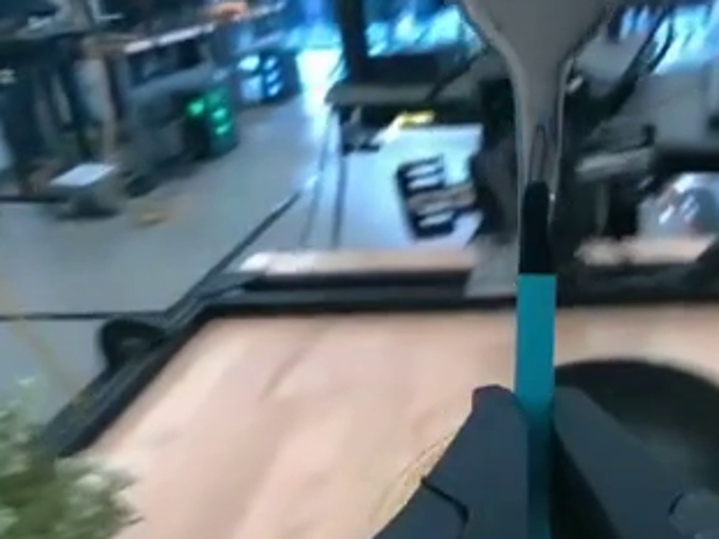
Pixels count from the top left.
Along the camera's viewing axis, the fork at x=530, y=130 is 9.6 centimetres out.
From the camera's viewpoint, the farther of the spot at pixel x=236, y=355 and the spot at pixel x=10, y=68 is the spot at pixel x=10, y=68.
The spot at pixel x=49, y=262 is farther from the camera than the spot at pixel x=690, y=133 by 261.9 centimetres.
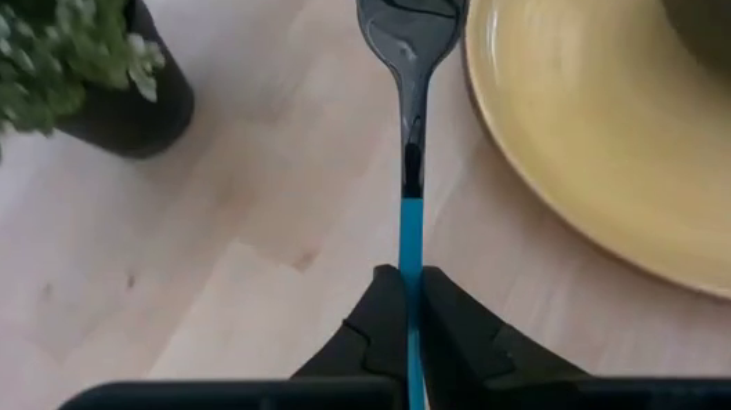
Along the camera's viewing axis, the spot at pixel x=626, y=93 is 22.3 centimetres out.
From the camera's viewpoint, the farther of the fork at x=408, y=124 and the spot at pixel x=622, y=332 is the spot at pixel x=622, y=332.
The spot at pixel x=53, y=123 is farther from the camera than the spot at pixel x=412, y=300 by 6.0 centimetres.
